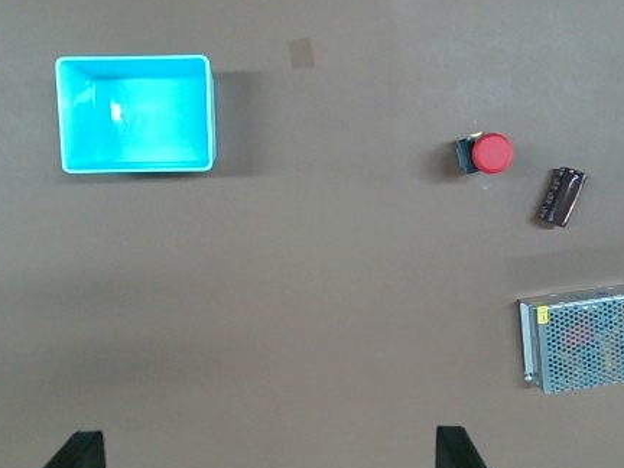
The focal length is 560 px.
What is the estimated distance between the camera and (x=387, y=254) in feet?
2.028

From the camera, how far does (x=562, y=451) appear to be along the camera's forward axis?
0.654 m

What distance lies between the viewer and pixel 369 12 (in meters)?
0.584

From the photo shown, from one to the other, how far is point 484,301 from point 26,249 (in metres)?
0.508

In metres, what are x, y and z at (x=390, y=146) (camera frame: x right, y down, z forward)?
(0.085, -0.094, 0.603)

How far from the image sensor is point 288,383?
633 millimetres

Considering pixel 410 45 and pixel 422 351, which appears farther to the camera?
pixel 422 351

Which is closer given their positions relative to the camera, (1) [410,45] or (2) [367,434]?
(1) [410,45]

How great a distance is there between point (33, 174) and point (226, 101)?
22.0 cm

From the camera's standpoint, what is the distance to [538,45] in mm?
593

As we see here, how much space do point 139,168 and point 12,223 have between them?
0.577ft

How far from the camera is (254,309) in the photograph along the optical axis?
62.1cm

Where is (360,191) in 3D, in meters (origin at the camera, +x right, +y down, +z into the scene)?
(0.052, -0.046, 0.608)

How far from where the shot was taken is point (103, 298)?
2.015 ft

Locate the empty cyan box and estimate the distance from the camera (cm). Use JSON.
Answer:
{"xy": [132, 64], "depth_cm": 53.1}

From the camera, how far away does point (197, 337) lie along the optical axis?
0.623 meters

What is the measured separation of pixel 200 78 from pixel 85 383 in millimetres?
360
